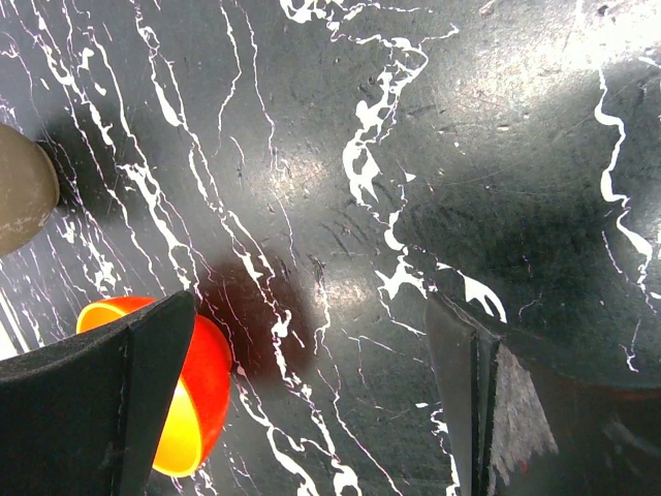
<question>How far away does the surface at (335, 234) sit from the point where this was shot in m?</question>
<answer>0.190 m</answer>
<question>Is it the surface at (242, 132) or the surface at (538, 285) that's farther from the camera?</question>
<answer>the surface at (242, 132)</answer>
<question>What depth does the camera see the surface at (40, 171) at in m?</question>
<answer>0.297 m</answer>
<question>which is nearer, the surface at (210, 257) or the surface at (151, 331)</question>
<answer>the surface at (151, 331)</answer>
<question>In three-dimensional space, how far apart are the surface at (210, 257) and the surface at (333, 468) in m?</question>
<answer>0.148 m</answer>
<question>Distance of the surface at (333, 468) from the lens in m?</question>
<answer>0.245 m</answer>
